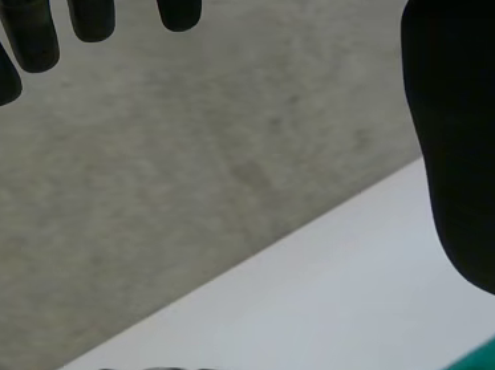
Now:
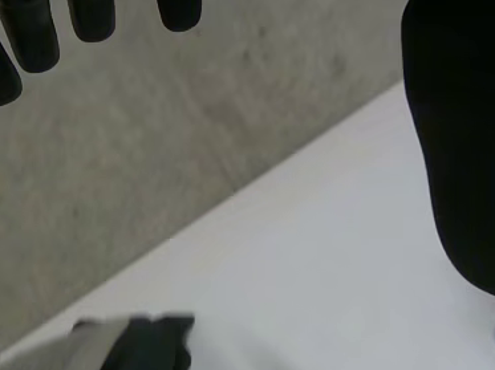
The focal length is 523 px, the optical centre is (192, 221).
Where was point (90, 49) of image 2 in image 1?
[126, 99]
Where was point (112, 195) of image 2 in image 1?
[134, 246]
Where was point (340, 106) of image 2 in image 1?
[362, 177]
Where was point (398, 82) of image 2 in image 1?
[418, 158]
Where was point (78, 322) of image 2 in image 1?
out of view
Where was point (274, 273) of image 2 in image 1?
[309, 335]
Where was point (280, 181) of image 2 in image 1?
[304, 244]
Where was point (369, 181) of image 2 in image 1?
[401, 249]
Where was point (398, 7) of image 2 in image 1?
hidden
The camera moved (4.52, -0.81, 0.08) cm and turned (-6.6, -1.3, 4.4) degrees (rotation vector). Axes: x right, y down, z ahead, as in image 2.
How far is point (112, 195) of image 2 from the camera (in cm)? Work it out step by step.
Match in image 1: (134, 246)
Lens distortion: small
Without the rotation = (134, 246) rotated by (6.6, 1.3, -4.4) degrees = (146, 190)
Parallax in x = 146 - 112 = 34 px
Pixels from centre = 146 - 192 = -46 px
Depth = (focal length * move right - pixels from centre * move ahead) / parallax = (523 * 4.52 - (-46) * 0.08) / 34 = (2363.96 - (-3.68)) / 34 = 2367.64 / 34 = 69.6 cm
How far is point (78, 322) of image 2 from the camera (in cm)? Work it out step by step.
Match in image 1: out of view, so can't triangulate
Depth by eye ~ 51.4 cm
